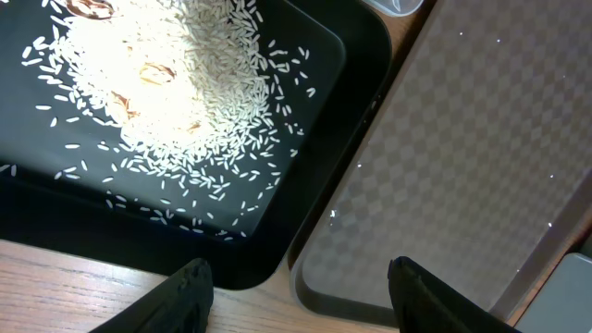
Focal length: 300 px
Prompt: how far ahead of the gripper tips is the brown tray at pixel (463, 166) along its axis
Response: 6.8 inches.

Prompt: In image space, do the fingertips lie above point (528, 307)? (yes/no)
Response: Yes.

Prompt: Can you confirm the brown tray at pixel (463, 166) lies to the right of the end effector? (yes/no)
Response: Yes.

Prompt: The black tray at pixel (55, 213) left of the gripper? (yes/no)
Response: Yes.

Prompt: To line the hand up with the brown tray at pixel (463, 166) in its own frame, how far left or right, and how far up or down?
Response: Right 5.9 inches; down 1.8 inches.

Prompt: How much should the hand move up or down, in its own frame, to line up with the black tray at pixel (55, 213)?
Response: Down 1.1 inches.

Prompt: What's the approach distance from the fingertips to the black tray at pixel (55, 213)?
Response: 2.9 inches.

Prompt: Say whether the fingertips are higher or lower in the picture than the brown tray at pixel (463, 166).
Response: Lower.

